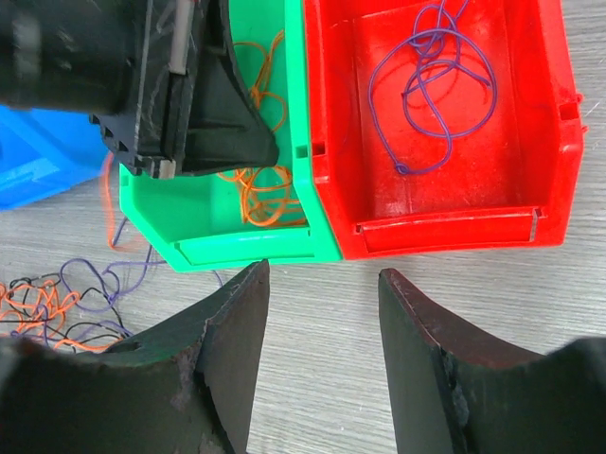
Input: What is the distance between the camera and the surface at [586, 255]? Give it in millimetres. Return JSON.
Output: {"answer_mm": 226}
Input: What is the distance between the camera and the surface at [316, 31]? Give it in millimetres. Return JSON.
Output: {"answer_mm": 213}
Input: What is the distance between the camera and the surface at [426, 61]? Give it in millimetres. Return JSON.
Output: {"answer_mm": 265}
Input: What is the distance between the camera and the surface at [527, 298]? Give it in millimetres. Return JSON.
Output: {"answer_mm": 235}
Input: What is the distance between the camera and the surface at [45, 165]? Give it in millimetres. Return JSON.
Output: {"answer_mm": 306}
Input: What is the distance between the camera and the surface at [224, 315]? Give it in millimetres. Return JSON.
Output: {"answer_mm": 96}
Input: From this vantage point, how far off is the surface at [552, 164]? Give it in millimetres. Return JSON.
Output: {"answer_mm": 177}
Input: How far is the surface at [224, 315] from the surface at [527, 298]? Give it in millimetres. Return JSON.
Output: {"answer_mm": 208}
